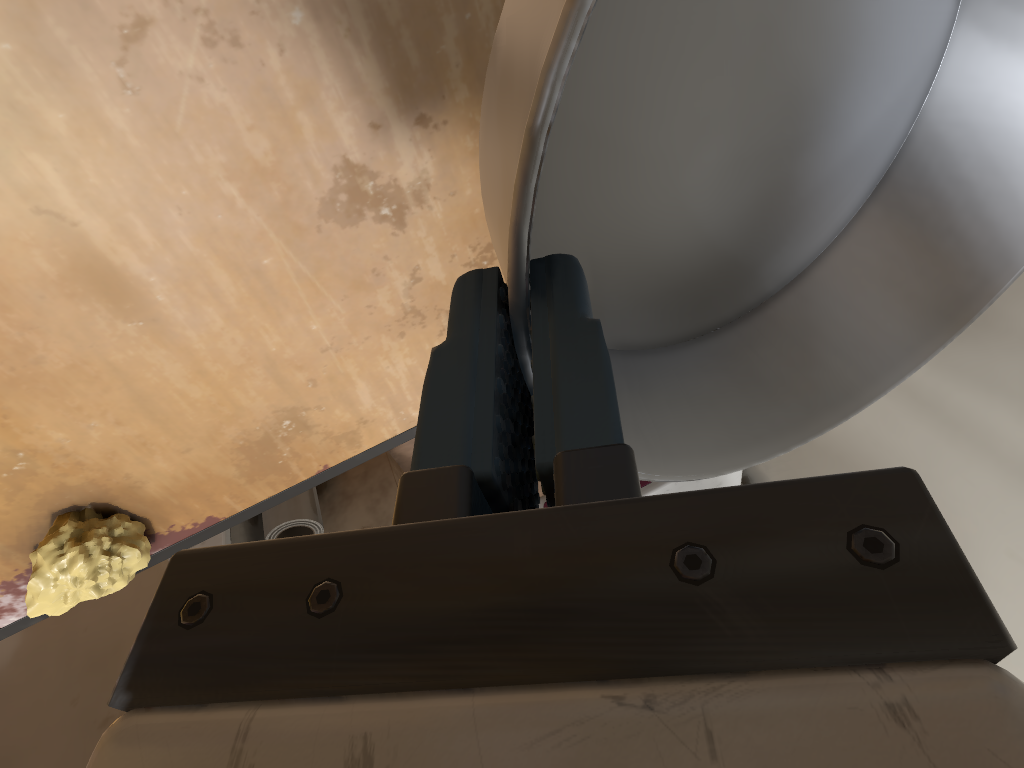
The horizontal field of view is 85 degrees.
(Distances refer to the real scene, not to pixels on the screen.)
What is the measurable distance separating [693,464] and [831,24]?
135 mm

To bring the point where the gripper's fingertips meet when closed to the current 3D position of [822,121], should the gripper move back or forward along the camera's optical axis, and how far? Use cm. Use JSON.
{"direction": "forward", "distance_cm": 5.1}

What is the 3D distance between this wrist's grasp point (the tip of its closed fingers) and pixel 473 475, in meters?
0.06

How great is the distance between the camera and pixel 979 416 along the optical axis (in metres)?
1.11

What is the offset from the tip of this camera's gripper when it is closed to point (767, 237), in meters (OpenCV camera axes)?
(0.089, -0.040, 0.075)

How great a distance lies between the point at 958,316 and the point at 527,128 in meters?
0.19

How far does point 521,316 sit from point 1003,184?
0.18m

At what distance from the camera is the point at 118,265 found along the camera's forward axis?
0.21 m

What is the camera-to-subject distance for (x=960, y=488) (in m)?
1.24

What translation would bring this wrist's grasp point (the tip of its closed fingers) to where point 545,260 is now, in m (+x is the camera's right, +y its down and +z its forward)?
(0.002, -0.012, -0.017)

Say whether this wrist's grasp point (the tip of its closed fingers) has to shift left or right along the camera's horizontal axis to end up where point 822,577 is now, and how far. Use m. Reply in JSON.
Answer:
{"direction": "right", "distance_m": 0.026}

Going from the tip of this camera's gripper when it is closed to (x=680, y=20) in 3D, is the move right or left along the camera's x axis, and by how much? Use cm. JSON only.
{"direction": "right", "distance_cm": 3.8}

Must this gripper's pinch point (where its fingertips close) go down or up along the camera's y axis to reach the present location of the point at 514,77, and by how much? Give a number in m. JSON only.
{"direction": "up", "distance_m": 0.046}

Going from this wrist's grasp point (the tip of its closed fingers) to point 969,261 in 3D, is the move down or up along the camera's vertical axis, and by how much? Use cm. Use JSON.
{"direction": "up", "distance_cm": 2.9}

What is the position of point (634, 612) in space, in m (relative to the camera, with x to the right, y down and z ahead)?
(0.013, 0.024, 0.058)

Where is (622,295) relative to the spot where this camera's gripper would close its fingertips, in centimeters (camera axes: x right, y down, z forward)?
(3.3, -1.7, 6.3)

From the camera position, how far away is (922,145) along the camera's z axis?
19.9 centimetres

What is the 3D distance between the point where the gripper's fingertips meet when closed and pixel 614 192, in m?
0.06

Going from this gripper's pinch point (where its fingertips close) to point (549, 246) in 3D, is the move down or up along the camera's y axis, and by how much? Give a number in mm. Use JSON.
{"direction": "up", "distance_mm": 28}

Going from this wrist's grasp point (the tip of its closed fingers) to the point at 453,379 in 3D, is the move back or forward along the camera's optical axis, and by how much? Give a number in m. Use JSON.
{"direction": "back", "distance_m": 0.034}
